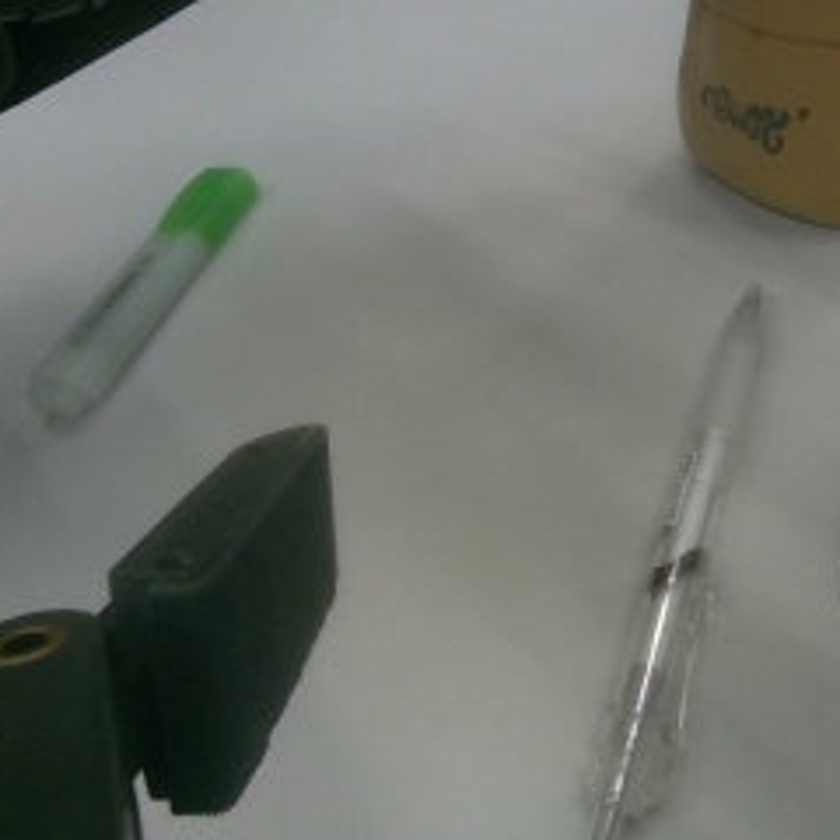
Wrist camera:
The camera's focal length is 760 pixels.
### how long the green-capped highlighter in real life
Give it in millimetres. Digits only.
121

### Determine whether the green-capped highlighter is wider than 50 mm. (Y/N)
N

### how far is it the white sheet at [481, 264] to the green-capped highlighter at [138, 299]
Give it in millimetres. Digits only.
123

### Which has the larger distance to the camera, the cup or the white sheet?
white sheet

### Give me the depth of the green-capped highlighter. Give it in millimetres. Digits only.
267

